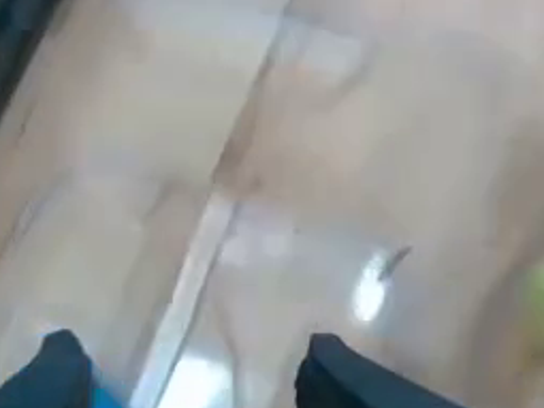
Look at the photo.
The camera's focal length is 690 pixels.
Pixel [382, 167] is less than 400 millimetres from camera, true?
Yes
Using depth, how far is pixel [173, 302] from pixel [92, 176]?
63 millimetres
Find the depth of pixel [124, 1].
305 millimetres
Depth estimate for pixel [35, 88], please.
287 millimetres
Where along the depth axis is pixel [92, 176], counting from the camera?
272 millimetres
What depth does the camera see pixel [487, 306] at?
260 millimetres
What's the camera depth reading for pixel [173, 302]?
252 millimetres
